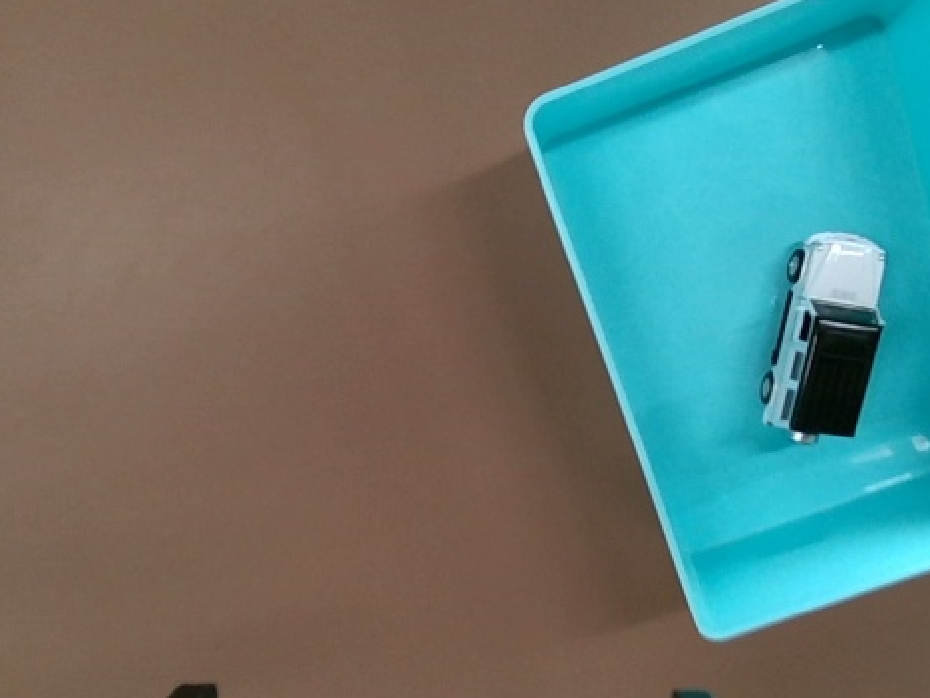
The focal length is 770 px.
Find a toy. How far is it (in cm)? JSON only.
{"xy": [813, 384], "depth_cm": 46.3}
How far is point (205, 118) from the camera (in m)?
0.483
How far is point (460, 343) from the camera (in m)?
0.514
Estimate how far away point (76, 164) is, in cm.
49.1
